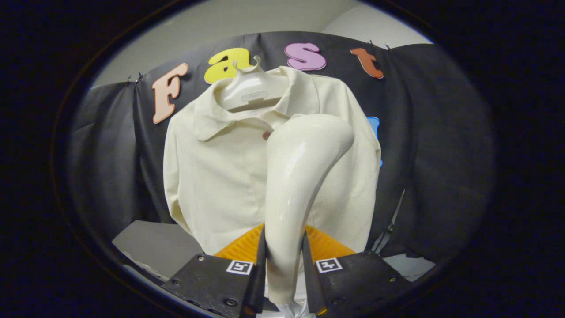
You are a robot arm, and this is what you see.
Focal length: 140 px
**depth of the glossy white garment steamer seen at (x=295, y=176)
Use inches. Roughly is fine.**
4

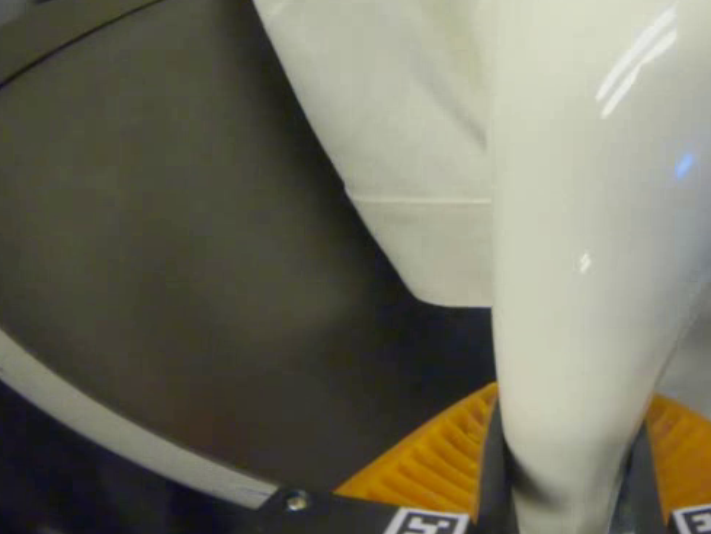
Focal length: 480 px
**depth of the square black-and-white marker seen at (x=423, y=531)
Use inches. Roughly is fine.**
3

